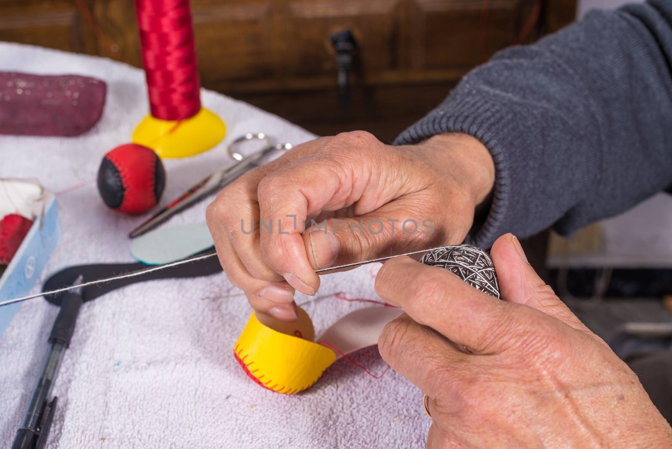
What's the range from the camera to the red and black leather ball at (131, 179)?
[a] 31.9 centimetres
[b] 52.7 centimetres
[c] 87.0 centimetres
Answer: b
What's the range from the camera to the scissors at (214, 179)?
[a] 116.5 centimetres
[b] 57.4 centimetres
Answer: b
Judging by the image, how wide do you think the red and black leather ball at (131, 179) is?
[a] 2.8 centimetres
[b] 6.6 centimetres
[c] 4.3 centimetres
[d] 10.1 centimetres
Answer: c
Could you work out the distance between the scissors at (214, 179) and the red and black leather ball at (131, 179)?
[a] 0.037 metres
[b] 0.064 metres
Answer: b
